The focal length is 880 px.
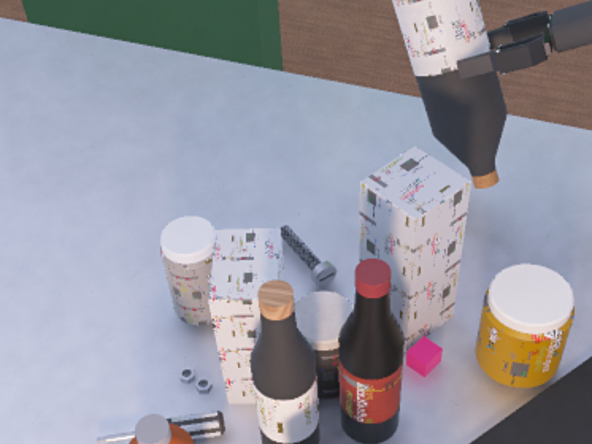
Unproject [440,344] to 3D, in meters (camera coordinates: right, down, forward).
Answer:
(0.157, 0.135, 0.963)

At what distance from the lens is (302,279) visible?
103.8 cm

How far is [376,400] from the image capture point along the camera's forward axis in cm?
82.2

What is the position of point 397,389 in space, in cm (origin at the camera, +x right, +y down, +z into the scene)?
(9.6, 15.9, 83.1)

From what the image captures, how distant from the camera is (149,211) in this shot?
1.134m

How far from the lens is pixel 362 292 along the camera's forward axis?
737 mm

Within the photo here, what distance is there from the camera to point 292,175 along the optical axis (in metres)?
1.168

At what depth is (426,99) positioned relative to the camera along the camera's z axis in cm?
102.9

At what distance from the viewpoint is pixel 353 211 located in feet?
3.655

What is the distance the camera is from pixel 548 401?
2.928 ft

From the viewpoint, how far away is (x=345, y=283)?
1032 millimetres
